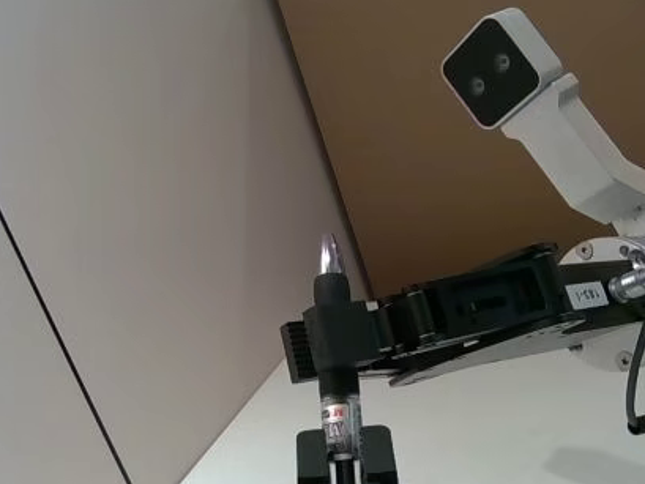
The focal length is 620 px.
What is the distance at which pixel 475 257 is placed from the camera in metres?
0.967

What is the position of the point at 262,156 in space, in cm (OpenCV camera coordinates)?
(-8.3, -11.9, 86.8)

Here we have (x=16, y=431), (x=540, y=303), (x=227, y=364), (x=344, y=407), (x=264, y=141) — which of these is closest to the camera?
(x=344, y=407)

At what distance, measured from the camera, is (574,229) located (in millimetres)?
889

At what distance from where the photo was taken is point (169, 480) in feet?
1.947

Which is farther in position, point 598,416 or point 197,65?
point 197,65

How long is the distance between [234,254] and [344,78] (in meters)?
0.359

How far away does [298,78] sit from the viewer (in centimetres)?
102.2

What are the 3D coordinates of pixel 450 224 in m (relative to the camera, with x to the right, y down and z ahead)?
(0.198, -0.027, 0.965)

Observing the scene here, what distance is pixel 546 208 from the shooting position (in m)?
0.894

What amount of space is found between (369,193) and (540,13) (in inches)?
14.23

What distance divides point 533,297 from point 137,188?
50.5 cm

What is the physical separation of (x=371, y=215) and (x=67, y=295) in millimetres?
582

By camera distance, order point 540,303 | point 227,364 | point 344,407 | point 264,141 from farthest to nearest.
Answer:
1. point 264,141
2. point 227,364
3. point 540,303
4. point 344,407

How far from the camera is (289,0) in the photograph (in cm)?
95.1

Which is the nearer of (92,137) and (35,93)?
(35,93)

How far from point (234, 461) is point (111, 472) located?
11.7 cm

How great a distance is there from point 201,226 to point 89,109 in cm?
18.6

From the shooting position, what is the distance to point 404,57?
90.7 centimetres

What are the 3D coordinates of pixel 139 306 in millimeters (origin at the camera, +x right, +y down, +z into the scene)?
(-177, 63, 602)

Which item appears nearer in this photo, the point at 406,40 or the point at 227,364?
the point at 227,364

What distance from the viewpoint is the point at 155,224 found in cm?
64.2

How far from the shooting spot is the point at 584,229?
88.2 centimetres
